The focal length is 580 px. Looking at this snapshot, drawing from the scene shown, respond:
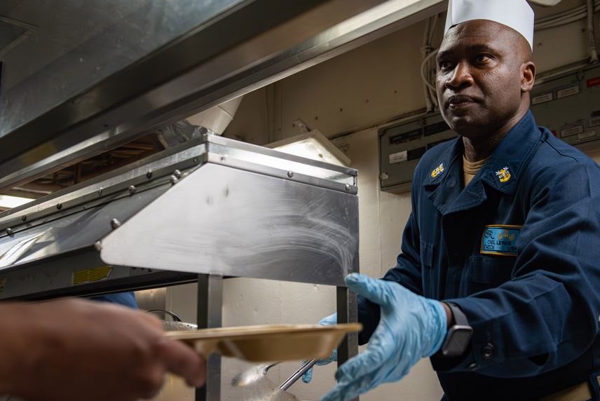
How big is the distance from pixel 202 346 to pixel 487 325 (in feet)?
1.85

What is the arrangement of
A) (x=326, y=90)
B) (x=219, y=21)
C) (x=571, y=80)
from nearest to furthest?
1. (x=219, y=21)
2. (x=571, y=80)
3. (x=326, y=90)

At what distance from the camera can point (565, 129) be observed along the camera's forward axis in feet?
9.05

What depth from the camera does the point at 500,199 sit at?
1.55 metres

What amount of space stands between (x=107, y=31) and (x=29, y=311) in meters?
0.97

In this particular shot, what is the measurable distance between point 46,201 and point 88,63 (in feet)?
1.41

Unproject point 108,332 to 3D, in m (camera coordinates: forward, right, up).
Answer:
(0.56, -0.19, -0.13)

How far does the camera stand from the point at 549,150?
1.54 meters

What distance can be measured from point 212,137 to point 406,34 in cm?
276

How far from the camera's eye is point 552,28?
2.98 metres

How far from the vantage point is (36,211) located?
156 centimetres

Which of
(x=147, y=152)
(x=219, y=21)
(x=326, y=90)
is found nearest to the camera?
(x=219, y=21)

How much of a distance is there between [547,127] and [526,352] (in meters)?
1.98

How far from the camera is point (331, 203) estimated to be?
4.17 feet

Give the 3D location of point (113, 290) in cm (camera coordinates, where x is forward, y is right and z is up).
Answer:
(163, -52, -25)

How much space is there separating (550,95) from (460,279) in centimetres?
161

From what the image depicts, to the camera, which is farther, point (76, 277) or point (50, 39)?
point (50, 39)

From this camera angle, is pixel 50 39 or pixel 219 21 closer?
pixel 219 21

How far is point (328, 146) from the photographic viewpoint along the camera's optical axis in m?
3.42

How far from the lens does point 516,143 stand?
159 cm

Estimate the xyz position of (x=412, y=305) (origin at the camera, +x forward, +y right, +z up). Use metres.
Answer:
(0.95, 0.18, -0.17)

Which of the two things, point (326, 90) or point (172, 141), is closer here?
point (172, 141)

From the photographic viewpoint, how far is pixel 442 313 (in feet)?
3.27
